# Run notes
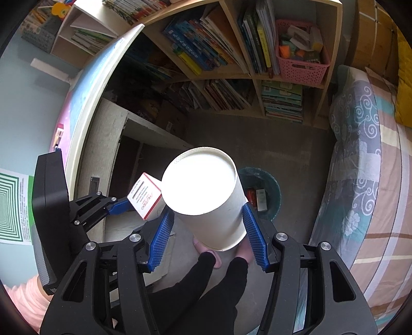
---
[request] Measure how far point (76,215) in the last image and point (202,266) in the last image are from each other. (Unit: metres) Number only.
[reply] 0.715
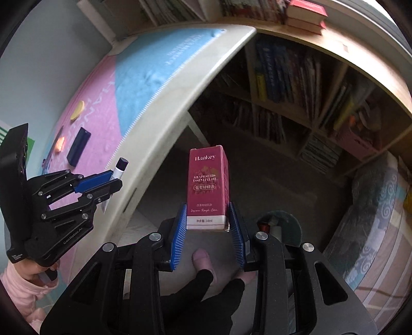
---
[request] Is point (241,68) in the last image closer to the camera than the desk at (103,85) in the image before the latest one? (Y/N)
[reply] N
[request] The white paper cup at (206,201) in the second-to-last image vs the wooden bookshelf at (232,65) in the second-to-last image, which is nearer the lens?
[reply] white paper cup
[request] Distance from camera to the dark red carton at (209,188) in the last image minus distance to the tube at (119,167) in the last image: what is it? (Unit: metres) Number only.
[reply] -0.054
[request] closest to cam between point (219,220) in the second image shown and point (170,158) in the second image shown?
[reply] point (219,220) in the second image shown
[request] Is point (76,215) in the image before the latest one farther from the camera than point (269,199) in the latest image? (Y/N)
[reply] N
